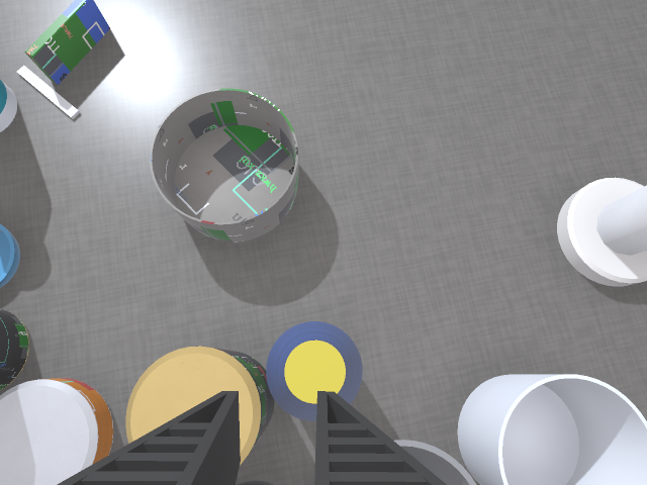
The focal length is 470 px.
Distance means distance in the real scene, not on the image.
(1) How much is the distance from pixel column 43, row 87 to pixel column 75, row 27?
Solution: Approximately 6 cm.
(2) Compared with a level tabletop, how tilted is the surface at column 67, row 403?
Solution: Approximately 0°.
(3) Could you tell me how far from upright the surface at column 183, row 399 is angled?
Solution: Approximately 90°.
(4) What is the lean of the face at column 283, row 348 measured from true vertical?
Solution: Approximately 28°.
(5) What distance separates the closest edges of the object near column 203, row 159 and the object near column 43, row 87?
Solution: Approximately 10 cm.
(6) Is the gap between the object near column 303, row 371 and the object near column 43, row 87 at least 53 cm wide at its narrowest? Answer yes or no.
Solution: No.
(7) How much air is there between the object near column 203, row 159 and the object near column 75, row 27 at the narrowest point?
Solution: Approximately 13 cm.
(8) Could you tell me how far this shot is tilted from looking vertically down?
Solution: Approximately 14°.
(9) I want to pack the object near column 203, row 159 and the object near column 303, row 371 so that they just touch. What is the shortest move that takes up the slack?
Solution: Approximately 9 cm.
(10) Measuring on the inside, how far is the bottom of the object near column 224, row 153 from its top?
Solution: Approximately 5 cm.
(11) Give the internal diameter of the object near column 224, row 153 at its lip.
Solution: Approximately 11 cm.
